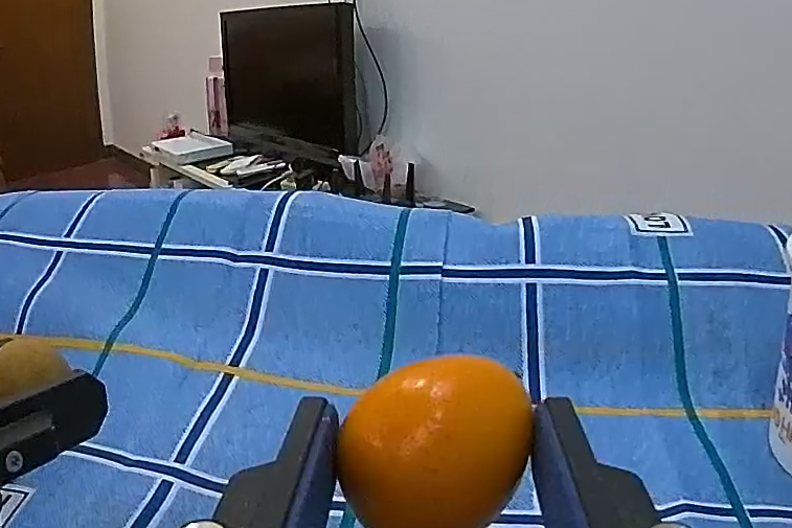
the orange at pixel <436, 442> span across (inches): 1.5
